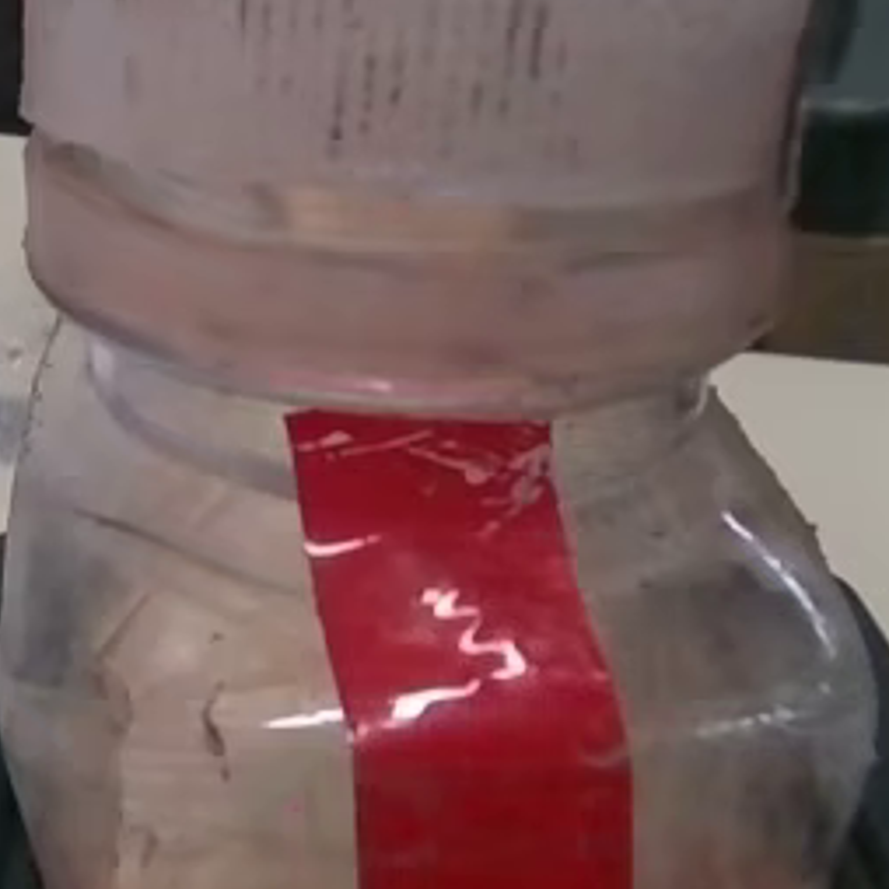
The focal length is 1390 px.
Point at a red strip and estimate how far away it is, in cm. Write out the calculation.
Position in the image: (470, 673)
Opposite edges: (357, 843), (632, 813)
Apparent size = √((632 - 357)² + (843 - 813)²) = 277 px
True size ≈ 1.1 cm
Depth = focal length · true size / apparent size = 1390 · 1.1 / 277 = 5.5 cm
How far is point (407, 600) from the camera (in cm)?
5.8
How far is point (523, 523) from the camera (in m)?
0.060
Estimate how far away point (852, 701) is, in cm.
6.2
